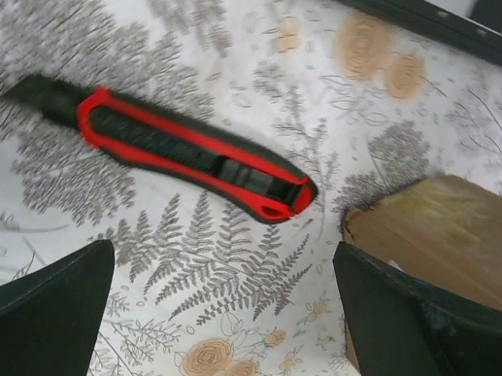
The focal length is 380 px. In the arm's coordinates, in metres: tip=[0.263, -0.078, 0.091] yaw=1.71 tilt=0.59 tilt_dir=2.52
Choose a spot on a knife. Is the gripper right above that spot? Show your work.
Knife: at (145, 136)
Where the gripper would land: (168, 183)
Error right in the picture: about -0.013 m
Error up in the picture: about 0.031 m
Picture right, in the arm's axes = (cos(yaw), sin(yaw)) = (cos(1.71), sin(1.71)) = (-0.139, 0.990)
Picture up, in the arm's axes = (-sin(yaw), cos(yaw)) = (-0.990, -0.139)
Move = error right * picture right + error up * picture up = -0.013 * (-0.139, 0.990) + 0.031 * (-0.990, -0.139) = (-0.029, -0.017) m
Target = tip + move = (0.263, -0.078) + (-0.029, -0.017) = (0.234, -0.095) m
Length of the move = sqrt((-0.029)^2 + (-0.017)^2) = 0.034 m
Lined up (within 0.02 m)? 0.034 >= 0.02, so no
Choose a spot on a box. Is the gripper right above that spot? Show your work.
Box: at (451, 233)
Where the gripper would land: (168, 183)
Error right in the picture: about 0.152 m
Error up in the picture: about -0.033 m
Picture right, in the arm's axes = (cos(yaw), sin(yaw)) = (cos(1.71), sin(1.71)) = (-0.139, 0.990)
Picture up, in the arm's axes = (-sin(yaw), cos(yaw)) = (-0.990, -0.139)
Move = error right * picture right + error up * picture up = 0.152 * (-0.139, 0.990) + (-0.033) * (-0.990, -0.139) = (0.012, 0.155) m
Target = tip + move = (0.263, -0.078) + (0.012, 0.155) = (0.275, 0.077) m
Length of the move = sqrt(0.012^2 + 0.155^2) = 0.155 m
Lined up (within 0.02 m)? 0.155 >= 0.02, so no
